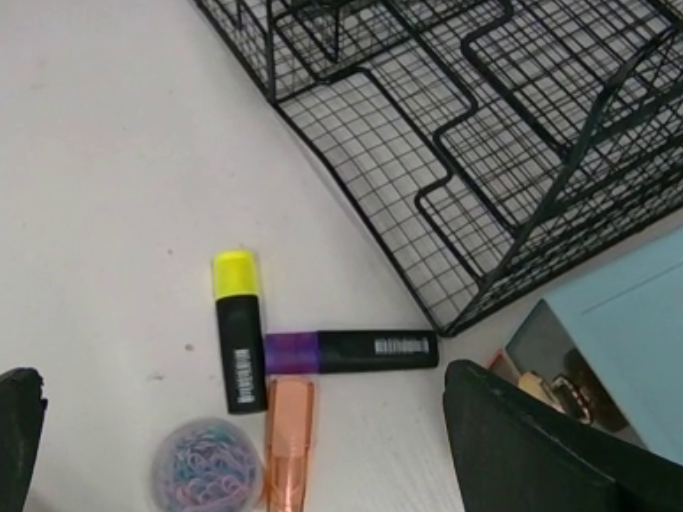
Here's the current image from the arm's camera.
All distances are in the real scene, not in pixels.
the spot at pixel column 108, row 292 ↔ the spot at pixel column 473, row 168 distance ... 0.262 metres
est. distance the spot at pixel column 435, row 131 to the spot at pixel column 75, row 449 ... 0.321 metres
depth to the spot at pixel column 473, row 168 ... 0.496 metres
the spot at pixel column 145, row 186 distance from lens ... 0.484 metres
measured depth of the spot at pixel column 293, row 196 ... 0.483 metres
